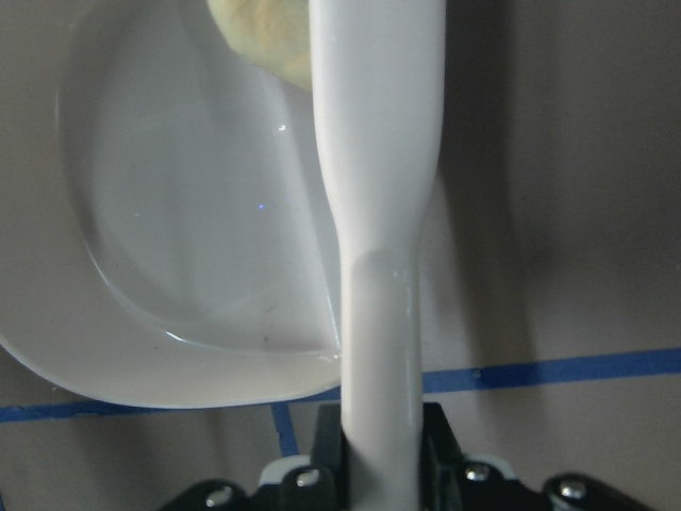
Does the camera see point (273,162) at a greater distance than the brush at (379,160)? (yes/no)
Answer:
yes
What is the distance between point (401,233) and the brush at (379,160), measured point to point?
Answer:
around 2.3 centimeters
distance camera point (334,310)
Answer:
around 22.5 centimeters
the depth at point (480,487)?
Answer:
around 10.8 centimeters
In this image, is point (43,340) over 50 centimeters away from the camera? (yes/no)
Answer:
no
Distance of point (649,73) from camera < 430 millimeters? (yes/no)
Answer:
yes
